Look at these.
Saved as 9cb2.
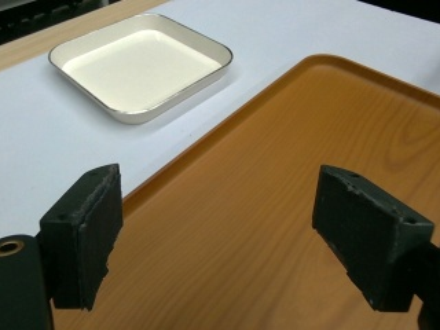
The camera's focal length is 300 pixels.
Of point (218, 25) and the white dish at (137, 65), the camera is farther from point (218, 25).
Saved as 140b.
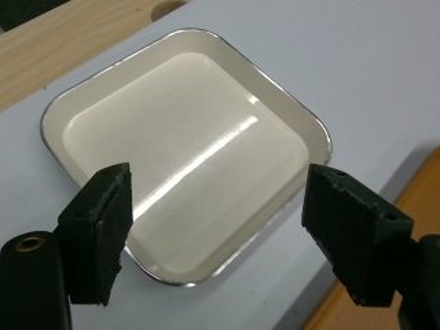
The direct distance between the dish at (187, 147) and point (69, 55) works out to 148 millimeters.
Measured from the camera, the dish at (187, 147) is 210 millimeters away.
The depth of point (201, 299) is 169 millimeters.
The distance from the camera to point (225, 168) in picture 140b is 208 millimeters.
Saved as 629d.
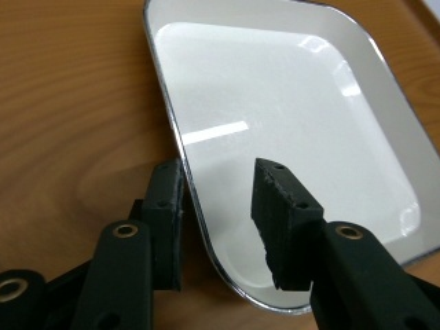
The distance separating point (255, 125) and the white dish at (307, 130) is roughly 36 millimeters.
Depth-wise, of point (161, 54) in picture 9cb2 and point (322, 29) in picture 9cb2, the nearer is point (161, 54) in picture 9cb2.
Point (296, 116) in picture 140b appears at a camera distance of 218 millimeters.
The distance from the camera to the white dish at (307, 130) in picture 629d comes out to 167 millimeters.
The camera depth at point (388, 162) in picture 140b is 230 millimeters.
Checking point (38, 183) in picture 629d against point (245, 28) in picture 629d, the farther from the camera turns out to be point (245, 28) in picture 629d.
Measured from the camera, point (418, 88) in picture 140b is 269 millimeters away.
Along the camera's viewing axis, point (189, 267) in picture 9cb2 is 179 millimeters out.
